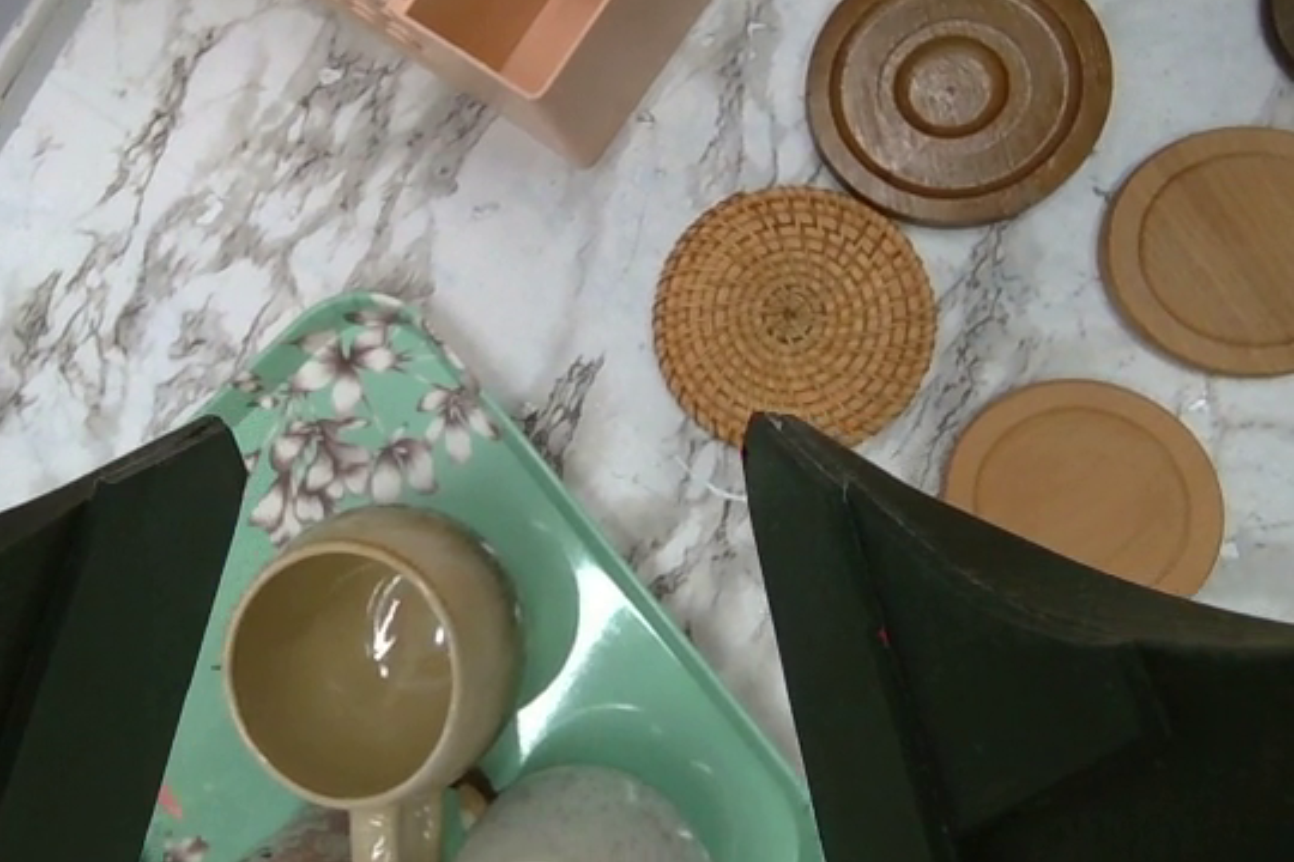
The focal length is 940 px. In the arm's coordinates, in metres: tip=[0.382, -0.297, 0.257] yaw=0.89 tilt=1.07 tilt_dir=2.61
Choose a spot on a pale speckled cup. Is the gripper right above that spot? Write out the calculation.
Pale speckled cup: pixel (578, 822)
Going straight down, the gripper lands at: (670, 466)
Offset right in the image ≈ -0.025 m
Offset up in the image ≈ -0.114 m
Image right, in the arm's axes = (cos(yaw), sin(yaw)) = (cos(0.89), sin(0.89)) = (0.629, 0.777)
Image up, in the arm's axes = (-sin(yaw), cos(yaw)) = (-0.777, 0.629)
Move = offset right * image right + offset up * image up = -0.025 * (0.629, 0.777) + (-0.114) * (-0.777, 0.629) = (0.073, -0.091) m
New position = tip + move = (0.382, -0.297) + (0.073, -0.091) = (0.455, -0.388) m
Distance to move = sqrt(0.073^2 + (-0.091)^2) = 0.117 m
Lined up (within 0.02 m)? 0.117 >= 0.02, so no
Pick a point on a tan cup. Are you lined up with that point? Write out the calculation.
Tan cup: pixel (375, 640)
Going straight down, the gripper lands at: (670, 466)
Offset right in the image ≈ -0.120 m
Offset up in the image ≈ -0.069 m
Image right, in the arm's axes = (cos(yaw), sin(yaw)) = (cos(0.89), sin(0.89)) = (0.629, 0.777)
Image up, in the arm's axes = (-sin(yaw), cos(yaw)) = (-0.777, 0.629)
Move = offset right * image right + offset up * image up = -0.120 * (0.629, 0.777) + (-0.069) * (-0.777, 0.629) = (-0.022, -0.137) m
New position = tip + move = (0.382, -0.297) + (-0.022, -0.137) = (0.360, -0.434) m
Distance to move = sqrt((-0.022)^2 + (-0.137)^2) = 0.139 m
Lined up (within 0.02 m)? 0.139 >= 0.02, so no
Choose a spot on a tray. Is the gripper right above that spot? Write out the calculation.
Tray: pixel (619, 695)
Going straight down, the gripper lands at: (670, 466)
Offset right in the image ≈ -0.022 m
Offset up in the image ≈ -0.089 m
Image right, in the arm's axes = (cos(yaw), sin(yaw)) = (cos(0.89), sin(0.89)) = (0.629, 0.777)
Image up, in the arm's axes = (-sin(yaw), cos(yaw)) = (-0.777, 0.629)
Move = offset right * image right + offset up * image up = -0.022 * (0.629, 0.777) + (-0.089) * (-0.777, 0.629) = (0.055, -0.073) m
New position = tip + move = (0.382, -0.297) + (0.055, -0.073) = (0.437, -0.370) m
Distance to move = sqrt(0.055^2 + (-0.073)^2) = 0.091 m
Lined up (within 0.02 m)? 0.091 >= 0.02, so no
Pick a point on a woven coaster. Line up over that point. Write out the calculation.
Woven coaster: pixel (796, 307)
Going straight down, the gripper lands at: (670, 466)
Offset right in the image ≈ 0.052 m
Offset up in the image ≈ 0.060 m
Image right, in the arm's axes = (cos(yaw), sin(yaw)) = (cos(0.89), sin(0.89)) = (0.629, 0.777)
Image up, in the arm's axes = (-sin(yaw), cos(yaw)) = (-0.777, 0.629)
Move = offset right * image right + offset up * image up = 0.052 * (0.629, 0.777) + 0.060 * (-0.777, 0.629) = (-0.014, 0.078) m
New position = tip + move = (0.382, -0.297) + (-0.014, 0.078) = (0.368, -0.219) m
Distance to move = sqrt((-0.014)^2 + 0.078^2) = 0.079 m
Lined up before moving (within 0.02 m)? 0.079 >= 0.02, so no
